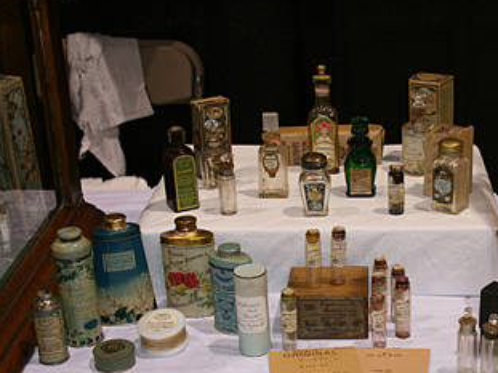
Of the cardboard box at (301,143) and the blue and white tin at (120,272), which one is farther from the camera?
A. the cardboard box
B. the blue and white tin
A
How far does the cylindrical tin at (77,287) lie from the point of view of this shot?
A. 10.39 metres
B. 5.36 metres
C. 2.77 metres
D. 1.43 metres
D
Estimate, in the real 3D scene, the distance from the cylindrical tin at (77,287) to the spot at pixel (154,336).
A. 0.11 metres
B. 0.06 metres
A
